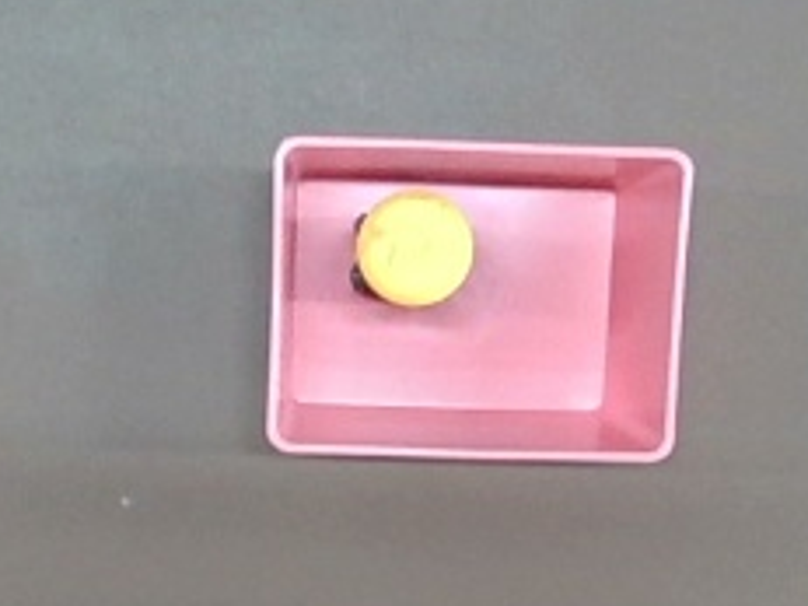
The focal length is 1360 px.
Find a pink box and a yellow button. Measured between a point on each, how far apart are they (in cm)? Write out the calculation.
Pink box: at (655, 299), depth ≈ 48.9 cm
Yellow button: at (414, 253), depth ≈ 45.3 cm
Offset across the image ≈ 9.1 cm
Depth offset = 48.9 - 45.3 = 3.6 cm
Distance = √(offset across the image² + depth offset²) = √(9.1² + 3.6²) = 9.8 cm
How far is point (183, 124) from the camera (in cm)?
52.8
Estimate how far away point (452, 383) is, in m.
0.55
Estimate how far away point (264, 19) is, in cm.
52.2
